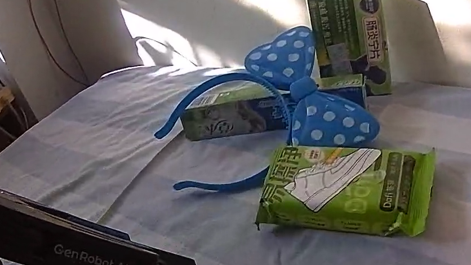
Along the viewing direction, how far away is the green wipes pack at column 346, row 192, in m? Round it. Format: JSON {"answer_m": 0.30}
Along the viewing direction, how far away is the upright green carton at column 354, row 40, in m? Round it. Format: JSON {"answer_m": 0.42}
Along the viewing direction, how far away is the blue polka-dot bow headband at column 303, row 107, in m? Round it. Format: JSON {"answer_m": 0.39}
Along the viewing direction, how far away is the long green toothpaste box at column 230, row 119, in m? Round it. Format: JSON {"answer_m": 0.44}
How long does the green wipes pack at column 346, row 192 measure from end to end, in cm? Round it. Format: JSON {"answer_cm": 13}
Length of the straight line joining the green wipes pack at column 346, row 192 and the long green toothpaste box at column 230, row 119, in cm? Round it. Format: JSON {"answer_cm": 19}
